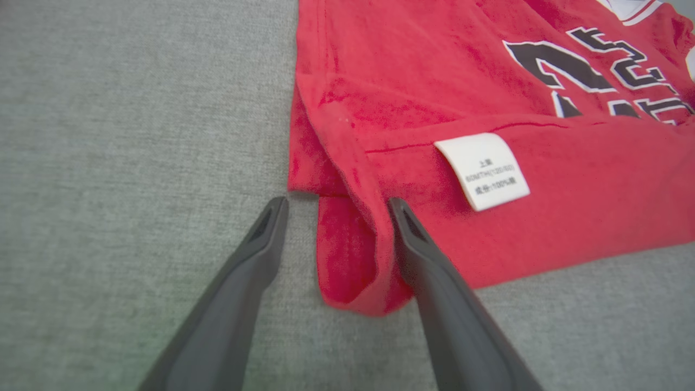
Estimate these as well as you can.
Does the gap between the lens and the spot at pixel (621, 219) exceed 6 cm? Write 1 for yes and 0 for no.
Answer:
1
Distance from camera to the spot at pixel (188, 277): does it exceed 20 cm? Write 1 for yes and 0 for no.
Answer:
0
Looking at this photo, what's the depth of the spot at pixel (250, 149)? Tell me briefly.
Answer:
Maybe 10.8 cm.
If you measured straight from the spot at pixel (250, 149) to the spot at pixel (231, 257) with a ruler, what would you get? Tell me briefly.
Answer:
That's roughly 5.0 cm.
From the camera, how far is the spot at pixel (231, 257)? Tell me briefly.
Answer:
The spot at pixel (231, 257) sits about 7.4 cm away.
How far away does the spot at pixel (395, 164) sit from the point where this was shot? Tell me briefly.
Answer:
Roughly 10.8 cm.
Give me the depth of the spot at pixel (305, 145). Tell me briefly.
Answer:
Close to 10.8 cm.
